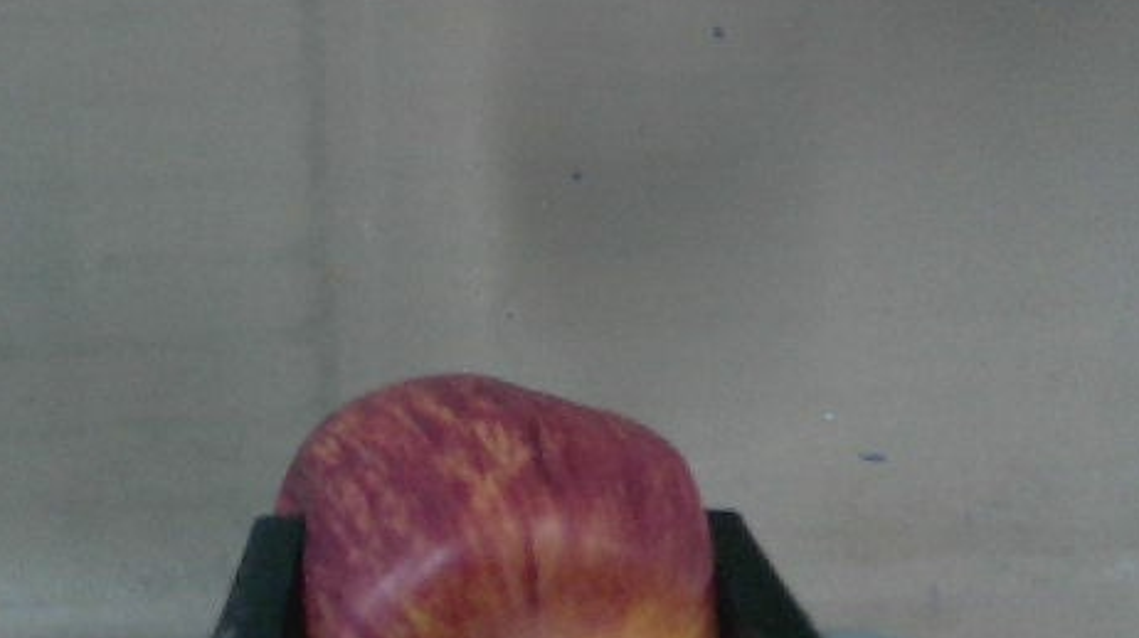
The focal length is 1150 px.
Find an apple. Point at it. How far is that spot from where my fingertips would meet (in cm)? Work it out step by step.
Where the fingertips would meet: pixel (494, 580), depth ≈ 16.0 cm
Apple: pixel (511, 582), depth ≈ 13.3 cm
Ahead = object depth − fingertip depth = 13.3 − 16.0 = -2.7 cm
Right of the fingertips ≈ 0.0 cm
Down from the fingertips ≈ -1.0 cm
Distance = √(ahead² + right² + down²) = √((-2.7)² + 0.0² + (-1.0)²) = 2.9 cm
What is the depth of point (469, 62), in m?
0.273
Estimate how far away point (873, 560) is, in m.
0.285
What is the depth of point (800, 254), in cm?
27.9
